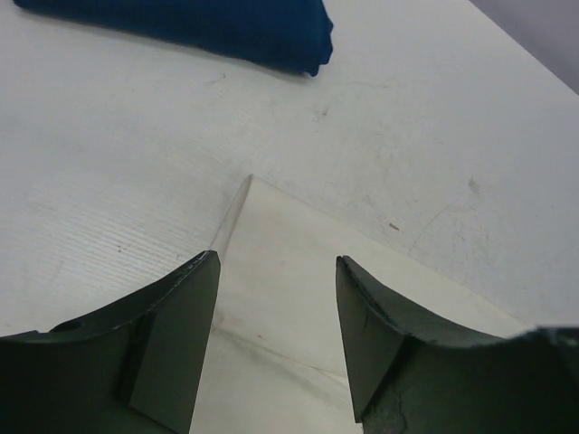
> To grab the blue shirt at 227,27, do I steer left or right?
left
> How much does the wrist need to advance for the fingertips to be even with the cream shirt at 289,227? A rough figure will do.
10 cm
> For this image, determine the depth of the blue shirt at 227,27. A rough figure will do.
27 cm
